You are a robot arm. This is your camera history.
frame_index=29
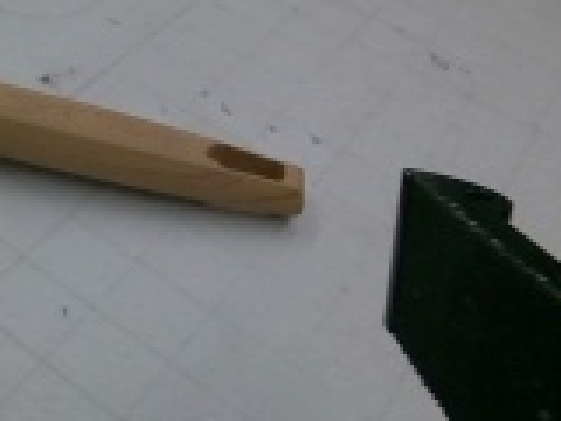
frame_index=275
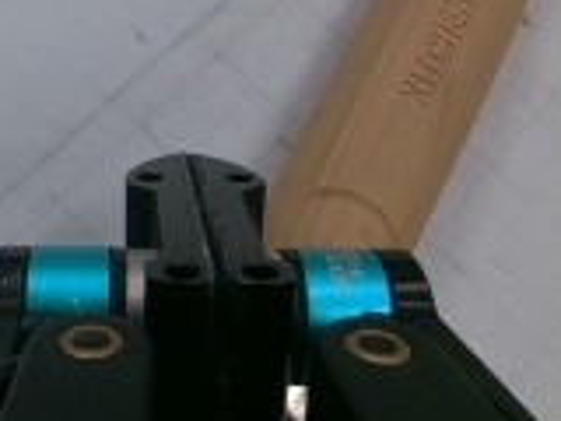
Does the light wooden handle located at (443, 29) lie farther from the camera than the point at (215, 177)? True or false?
True
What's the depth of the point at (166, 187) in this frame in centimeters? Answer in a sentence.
The point at (166, 187) lies at roughly 9.0 cm from the camera.
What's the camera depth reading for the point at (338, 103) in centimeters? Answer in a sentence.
From the viewpoint of this photo, the point at (338, 103) is 13.1 cm away.
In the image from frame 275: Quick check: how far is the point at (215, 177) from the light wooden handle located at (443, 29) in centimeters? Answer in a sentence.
The Euclidean distance from the point at (215, 177) to the light wooden handle located at (443, 29) measures 6.2 cm.
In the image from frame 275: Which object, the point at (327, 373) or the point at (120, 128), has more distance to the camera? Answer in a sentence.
Of the point at (327, 373) and the point at (120, 128), the one sitting further away is the point at (120, 128).
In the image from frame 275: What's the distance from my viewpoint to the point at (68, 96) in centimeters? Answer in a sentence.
Measured from the camera, the point at (68, 96) is 12.5 cm away.
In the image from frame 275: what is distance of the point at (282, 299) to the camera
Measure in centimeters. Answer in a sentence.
Relative to the camera, the point at (282, 299) sits at a depth of 7.4 cm.
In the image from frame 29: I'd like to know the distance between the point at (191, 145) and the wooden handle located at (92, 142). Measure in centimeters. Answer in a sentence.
Measured in 3D, the distance from the point at (191, 145) to the wooden handle located at (92, 142) is 2.8 cm.
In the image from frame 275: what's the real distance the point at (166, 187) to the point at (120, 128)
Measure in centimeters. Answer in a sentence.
The straight-line distance between the point at (166, 187) and the point at (120, 128) is 4.0 cm.
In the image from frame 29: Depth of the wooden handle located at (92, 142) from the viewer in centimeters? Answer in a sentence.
The camera is separated from the wooden handle located at (92, 142) by 20.1 cm.
